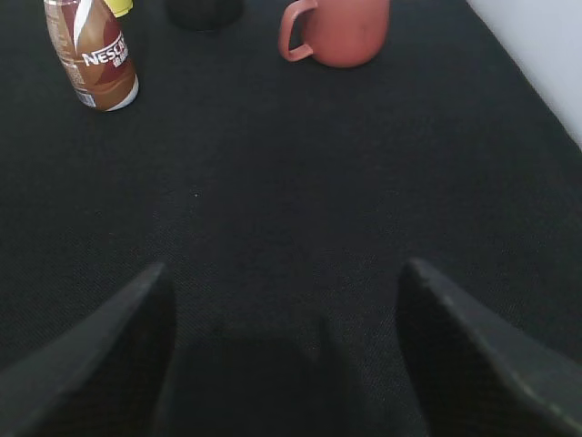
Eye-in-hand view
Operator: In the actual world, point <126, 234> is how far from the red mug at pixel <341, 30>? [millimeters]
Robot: 234
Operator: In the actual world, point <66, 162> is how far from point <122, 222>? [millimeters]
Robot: 75
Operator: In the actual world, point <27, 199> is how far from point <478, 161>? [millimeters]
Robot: 320
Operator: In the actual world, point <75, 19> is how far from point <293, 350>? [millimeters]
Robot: 256
